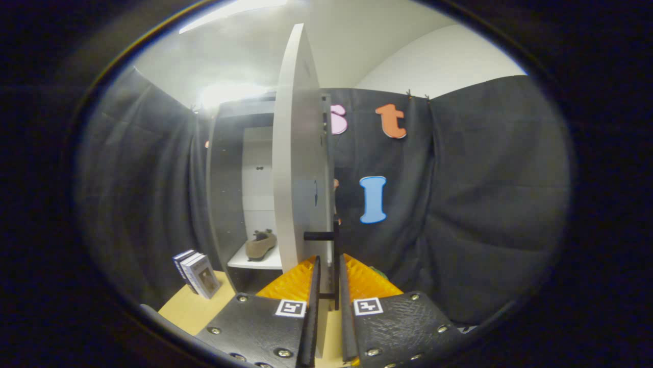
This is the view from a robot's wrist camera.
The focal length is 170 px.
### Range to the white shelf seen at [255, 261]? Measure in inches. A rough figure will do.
Approximately 18 inches.

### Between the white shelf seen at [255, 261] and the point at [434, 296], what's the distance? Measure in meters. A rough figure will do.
Approximately 1.03 meters.

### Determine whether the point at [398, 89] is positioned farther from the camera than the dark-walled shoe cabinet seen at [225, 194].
Yes.

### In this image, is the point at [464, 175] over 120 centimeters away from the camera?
No.

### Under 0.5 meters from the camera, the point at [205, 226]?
No.

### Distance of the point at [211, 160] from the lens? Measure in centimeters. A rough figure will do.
Approximately 40 centimeters.

